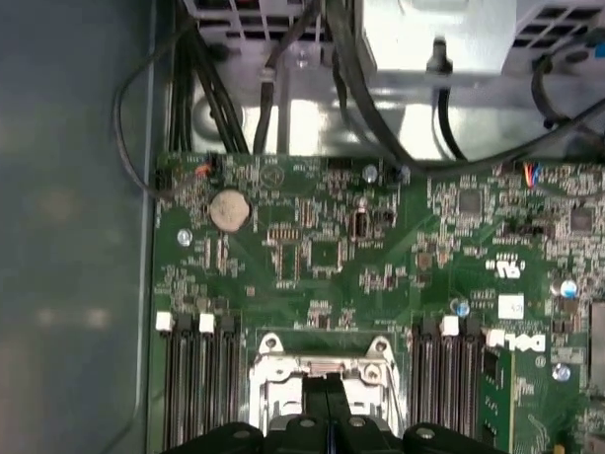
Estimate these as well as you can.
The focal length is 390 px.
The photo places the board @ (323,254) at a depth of 20 cm.
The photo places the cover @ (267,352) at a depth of 20 cm.
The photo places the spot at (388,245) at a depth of 20 cm.
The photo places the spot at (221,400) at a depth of 20 cm.
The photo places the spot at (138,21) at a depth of 18 cm.
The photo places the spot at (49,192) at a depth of 12 cm.
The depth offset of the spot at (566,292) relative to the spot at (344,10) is 5 cm.
